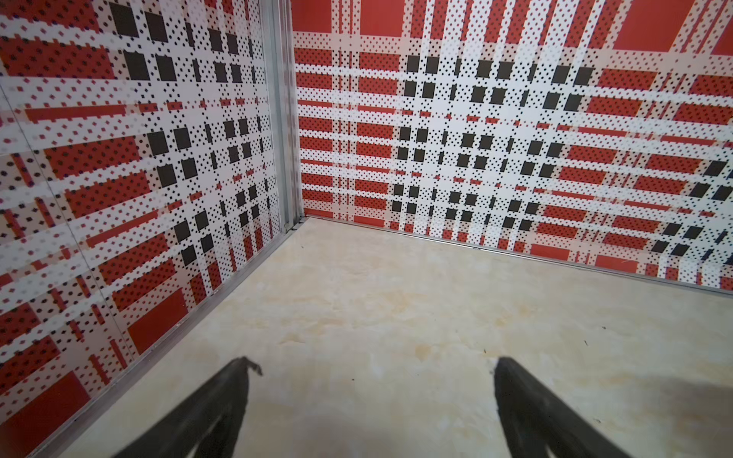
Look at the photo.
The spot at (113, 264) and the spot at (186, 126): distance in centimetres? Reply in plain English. The 3D distance between the spot at (113, 264) and the spot at (186, 126) comes to 15.8 centimetres.
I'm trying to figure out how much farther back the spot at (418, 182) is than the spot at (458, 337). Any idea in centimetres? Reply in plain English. The depth of the spot at (418, 182) exceeds that of the spot at (458, 337) by 19.7 centimetres.
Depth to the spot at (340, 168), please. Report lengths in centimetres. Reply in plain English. The spot at (340, 168) lies at roughly 50.8 centimetres from the camera.
